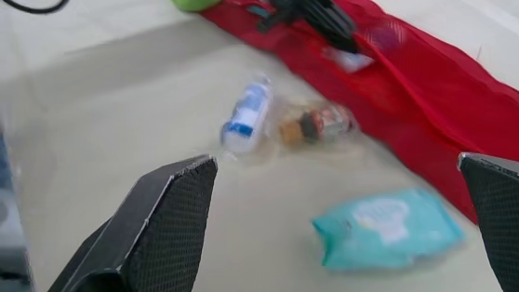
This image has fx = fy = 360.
(1) Hey, how wide's the teal packet?
Solution: 5.0 cm
